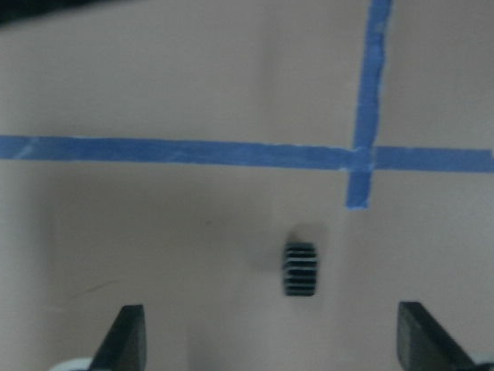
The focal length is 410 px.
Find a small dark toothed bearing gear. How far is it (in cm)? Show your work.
Location: (300, 256)
Edge pixels: (299, 242), (299, 295)
Span in the image = 295 − 242 = 53 px
Actual span ≈ 2.1 cm
Distance from the camera = focal length × actual span ÷ span in the image = 410 × 2.1 ÷ 53 = 16.2 cm
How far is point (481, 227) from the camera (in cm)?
18.2
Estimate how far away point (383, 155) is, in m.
0.175
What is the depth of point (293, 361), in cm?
19.3
